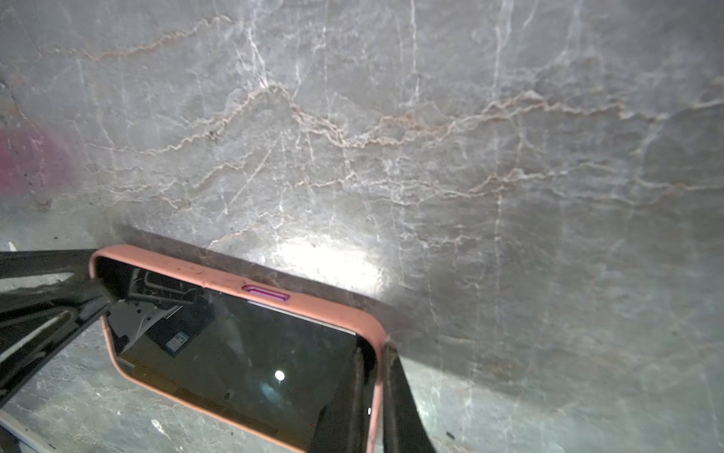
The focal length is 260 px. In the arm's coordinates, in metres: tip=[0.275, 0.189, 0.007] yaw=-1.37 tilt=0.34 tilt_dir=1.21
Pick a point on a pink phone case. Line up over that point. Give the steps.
Pink phone case: pixel (235, 281)
Going straight down, the gripper lands at: (376, 341)
Offset right in the image ≈ -0.064 m
Offset up in the image ≈ 0.017 m
Image right, in the arm's axes = (cos(yaw), sin(yaw)) = (cos(-1.37), sin(-1.37)) = (0.199, -0.980)
Image up, in the arm's axes = (-sin(yaw), cos(yaw)) = (0.980, 0.199)
Move = offset right × image right + offset up × image up = -0.064 × (0.199, -0.980) + 0.017 × (0.980, 0.199) = (0.004, 0.066) m
New position = tip + move = (0.275, 0.189) + (0.004, 0.066) = (0.279, 0.255) m
Distance to move = √(0.004² + 0.066²) = 0.066 m
Lined up before the move (within 0.02 m)? 0.066 ≥ 0.02, so no
